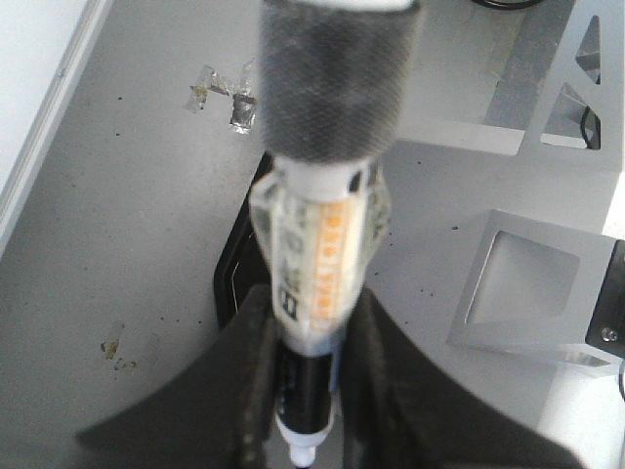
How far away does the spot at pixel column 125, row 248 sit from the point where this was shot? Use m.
about 0.892 m
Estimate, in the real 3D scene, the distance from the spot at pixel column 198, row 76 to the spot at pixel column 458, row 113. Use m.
about 0.655 m
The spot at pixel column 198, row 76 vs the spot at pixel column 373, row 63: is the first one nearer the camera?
no
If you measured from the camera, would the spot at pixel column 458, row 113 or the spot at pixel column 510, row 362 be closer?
the spot at pixel column 510, row 362
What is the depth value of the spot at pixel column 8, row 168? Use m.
about 0.273 m
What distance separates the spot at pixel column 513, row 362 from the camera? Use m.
about 0.457 m
